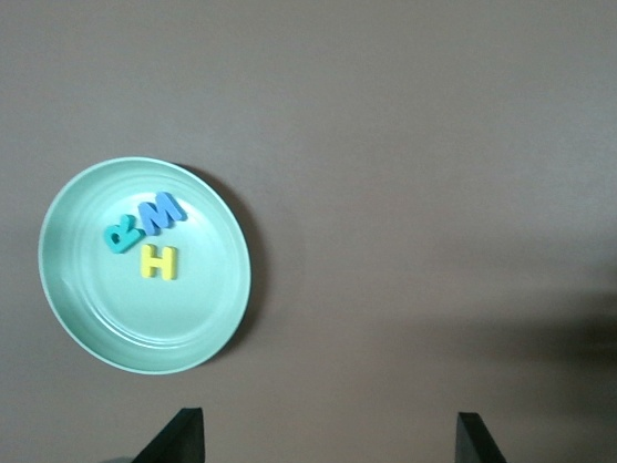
Prompt: Compute the distance along the gripper's forward axis from the finger tips to the pale mint green plate seen at column 153, row 326.
Response: approximately 25.2 centimetres

Prompt: Does the end effector need a leftward or rightward shift to align with the pale mint green plate seen at column 153, row 326?
Response: left

